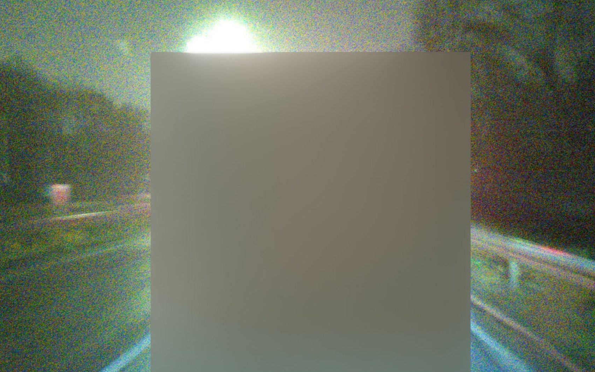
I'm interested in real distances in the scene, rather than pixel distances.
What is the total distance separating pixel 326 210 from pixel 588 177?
6480mm

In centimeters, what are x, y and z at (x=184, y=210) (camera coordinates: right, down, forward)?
(-541, 114, 2743)

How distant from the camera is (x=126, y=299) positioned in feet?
25.4

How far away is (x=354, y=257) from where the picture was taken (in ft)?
31.9

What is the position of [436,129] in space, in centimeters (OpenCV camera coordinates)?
(521, -201, 2123)

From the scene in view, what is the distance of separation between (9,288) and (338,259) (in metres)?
5.13

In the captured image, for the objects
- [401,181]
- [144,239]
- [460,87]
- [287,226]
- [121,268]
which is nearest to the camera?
[287,226]

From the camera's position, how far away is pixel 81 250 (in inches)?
546

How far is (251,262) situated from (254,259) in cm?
59

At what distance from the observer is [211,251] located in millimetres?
13551

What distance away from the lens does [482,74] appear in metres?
22.6

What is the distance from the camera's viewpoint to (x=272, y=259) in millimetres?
11975

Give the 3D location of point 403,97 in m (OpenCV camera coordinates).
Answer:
(3.97, -3.18, 21.23)

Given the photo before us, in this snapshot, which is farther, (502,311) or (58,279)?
(58,279)

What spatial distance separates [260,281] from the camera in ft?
30.3

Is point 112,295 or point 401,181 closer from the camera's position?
point 112,295

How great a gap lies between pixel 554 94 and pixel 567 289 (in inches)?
575

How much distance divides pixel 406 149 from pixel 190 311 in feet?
50.6

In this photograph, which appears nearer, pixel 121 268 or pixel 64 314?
pixel 64 314

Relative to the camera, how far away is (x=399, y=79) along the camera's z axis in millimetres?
21220

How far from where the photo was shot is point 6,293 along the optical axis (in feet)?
27.3

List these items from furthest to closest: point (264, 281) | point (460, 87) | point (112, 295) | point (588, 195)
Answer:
1. point (460, 87)
2. point (588, 195)
3. point (264, 281)
4. point (112, 295)

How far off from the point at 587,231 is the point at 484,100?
9.70 m
